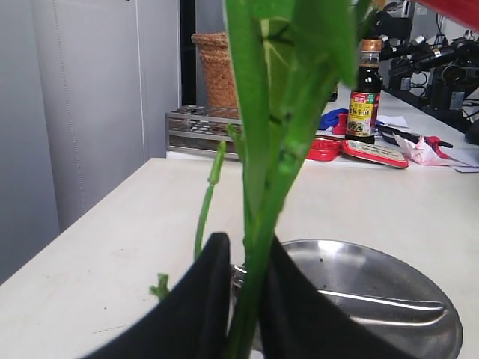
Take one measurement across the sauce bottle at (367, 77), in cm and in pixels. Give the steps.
Physical span: about 21.9 cm
Endpoints: (359, 140), (373, 39)
Apparent span = sqrt((373 - 359)^2 + (140 - 39)^2) = 102 px
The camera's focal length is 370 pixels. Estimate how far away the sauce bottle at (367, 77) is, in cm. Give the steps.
Depth = focal length * physical span / apparent span = 370 * 21.9 / 102 = 79.4 cm
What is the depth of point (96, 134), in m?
1.21
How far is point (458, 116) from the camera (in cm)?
135.3
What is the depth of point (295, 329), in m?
0.07
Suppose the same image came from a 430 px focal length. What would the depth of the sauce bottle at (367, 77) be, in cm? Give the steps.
Depth = focal length * physical span / apparent span = 430 * 21.9 / 102 = 92.3 cm
